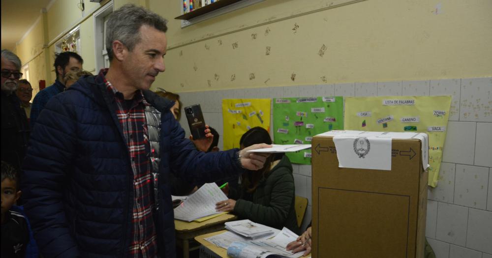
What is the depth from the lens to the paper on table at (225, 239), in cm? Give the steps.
Opposite edges: (204, 238), (246, 241)
Actual size across the line of sight ≈ 22.6 cm
Size in the image = √((246 - 204)² + (241 - 238)²) = 42 px
Focal length ≈ 320 px
Depth = focal length · actual size / size in the image = 320 · 22.6 / 42 = 172.2 cm
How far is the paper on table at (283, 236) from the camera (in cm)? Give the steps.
Opposite edges: (273, 247), (292, 231)
Actual size across the line of sight ≈ 13.4 cm
Size in the image = √((292 - 273)² + (247 - 231)²) = 25 px
Depth = focal length · actual size / size in the image = 320 · 13.4 / 25 = 171.5 cm
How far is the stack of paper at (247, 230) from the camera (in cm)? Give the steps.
Opposite edges: (226, 222), (268, 235)
Actual size across the line of sight ≈ 24.8 cm
Size in the image = √((268 - 226)² + (235 - 222)²) = 44 px
Depth = focal length · actual size / size in the image = 320 · 24.8 / 44 = 180.4 cm
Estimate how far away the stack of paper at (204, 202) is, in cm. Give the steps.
Opposite edges: (175, 219), (219, 187)
Actual size across the line of sight ≈ 37.2 cm
Size in the image = √((219 - 175)² + (219 - 187)²) = 54 px
Depth = focal length · actual size / size in the image = 320 · 37.2 / 54 = 220.4 cm
